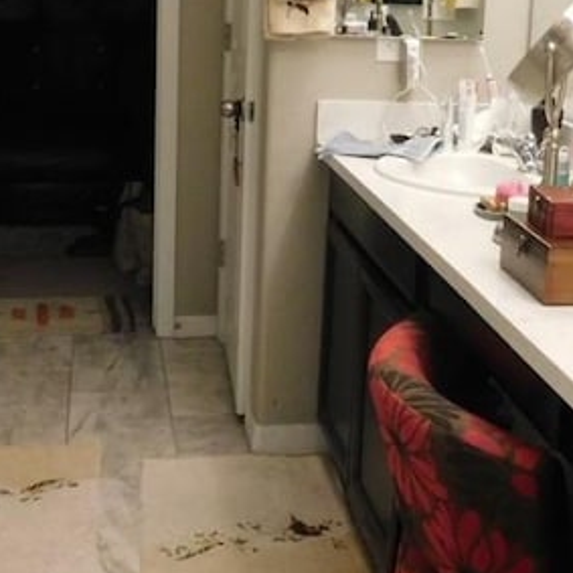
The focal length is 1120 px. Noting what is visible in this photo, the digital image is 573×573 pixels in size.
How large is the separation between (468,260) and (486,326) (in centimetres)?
14

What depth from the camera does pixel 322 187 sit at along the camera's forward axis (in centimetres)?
298

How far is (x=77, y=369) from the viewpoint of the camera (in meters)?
3.74

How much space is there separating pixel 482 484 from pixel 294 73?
1660 millimetres

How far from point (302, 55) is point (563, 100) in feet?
2.33

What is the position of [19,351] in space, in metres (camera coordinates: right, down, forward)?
(-0.91, 0.22, 3.86)

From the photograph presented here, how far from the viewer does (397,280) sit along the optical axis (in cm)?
233

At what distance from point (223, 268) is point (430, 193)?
5.03ft

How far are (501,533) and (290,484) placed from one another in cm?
157

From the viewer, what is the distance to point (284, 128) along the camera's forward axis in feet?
9.58

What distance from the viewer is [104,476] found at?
9.92 ft

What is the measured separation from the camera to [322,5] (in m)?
2.79

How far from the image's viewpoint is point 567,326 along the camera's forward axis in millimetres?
1596

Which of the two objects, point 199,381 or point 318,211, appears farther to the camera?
point 199,381

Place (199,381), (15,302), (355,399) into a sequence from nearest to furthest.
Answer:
(355,399), (199,381), (15,302)

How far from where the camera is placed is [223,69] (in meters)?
3.82

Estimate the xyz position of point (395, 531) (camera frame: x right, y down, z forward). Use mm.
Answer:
(213, 472, 2243)

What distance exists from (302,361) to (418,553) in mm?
1459

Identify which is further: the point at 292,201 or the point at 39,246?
the point at 39,246

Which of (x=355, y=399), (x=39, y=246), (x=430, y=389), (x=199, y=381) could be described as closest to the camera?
(x=430, y=389)

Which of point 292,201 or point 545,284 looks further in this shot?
point 292,201

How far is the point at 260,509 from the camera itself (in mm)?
2880

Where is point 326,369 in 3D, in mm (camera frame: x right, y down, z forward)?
(107, 216, 3002)
